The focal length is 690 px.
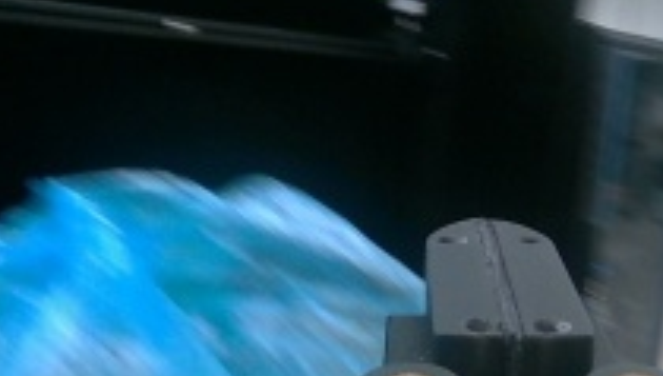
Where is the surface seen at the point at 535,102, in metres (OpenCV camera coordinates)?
(0.459, -0.192, 1.512)

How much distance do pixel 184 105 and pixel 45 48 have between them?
9.87 inches

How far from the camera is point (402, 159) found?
5.577 ft

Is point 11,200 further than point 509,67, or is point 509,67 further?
point 509,67

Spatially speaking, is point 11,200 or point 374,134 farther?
point 374,134

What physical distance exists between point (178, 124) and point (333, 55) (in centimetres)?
37.3

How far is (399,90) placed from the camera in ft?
5.471

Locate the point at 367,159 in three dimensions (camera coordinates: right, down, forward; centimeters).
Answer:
(9.1, -6.6, 164.9)

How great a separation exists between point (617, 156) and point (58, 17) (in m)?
1.196

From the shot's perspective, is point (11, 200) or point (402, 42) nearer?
point (11, 200)

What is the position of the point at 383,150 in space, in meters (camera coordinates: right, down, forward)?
(0.131, -0.090, 1.670)

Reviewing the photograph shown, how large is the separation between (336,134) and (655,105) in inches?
31.73

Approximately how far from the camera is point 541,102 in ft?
4.916

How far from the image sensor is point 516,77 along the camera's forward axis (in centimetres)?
154.8

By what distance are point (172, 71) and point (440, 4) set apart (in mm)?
666

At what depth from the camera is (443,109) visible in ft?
5.479

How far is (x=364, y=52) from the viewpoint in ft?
5.085

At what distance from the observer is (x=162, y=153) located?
1332 mm

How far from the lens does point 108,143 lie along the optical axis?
1.269 metres

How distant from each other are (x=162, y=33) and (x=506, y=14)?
0.763 meters

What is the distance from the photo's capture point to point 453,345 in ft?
0.270
